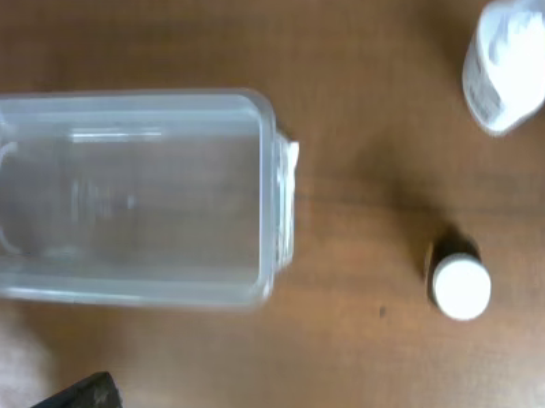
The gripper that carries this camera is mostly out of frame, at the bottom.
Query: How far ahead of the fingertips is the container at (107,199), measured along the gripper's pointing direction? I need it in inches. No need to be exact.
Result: Close to 12 inches.
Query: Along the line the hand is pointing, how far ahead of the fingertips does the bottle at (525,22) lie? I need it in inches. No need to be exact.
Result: 7 inches ahead.
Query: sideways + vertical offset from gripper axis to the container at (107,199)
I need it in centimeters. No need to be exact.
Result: To line the gripper up with the container at (107,199) in its own frame, it should move 20 centimeters to the left and 7 centimeters down.
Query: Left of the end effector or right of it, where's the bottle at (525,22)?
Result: From what I can see, right.
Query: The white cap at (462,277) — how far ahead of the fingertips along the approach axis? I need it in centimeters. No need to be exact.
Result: Close to 14 centimeters.
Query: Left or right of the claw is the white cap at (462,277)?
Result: For the white cap at (462,277), it's right.
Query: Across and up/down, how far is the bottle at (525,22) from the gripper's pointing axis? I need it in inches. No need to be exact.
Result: In the end effector's frame, pointing the fingers straight at the bottle at (525,22) calls for a shift of 4 inches to the right and 3 inches up.
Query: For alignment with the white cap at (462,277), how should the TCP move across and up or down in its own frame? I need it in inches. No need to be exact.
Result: Move 3 inches to the right and 2 inches down.
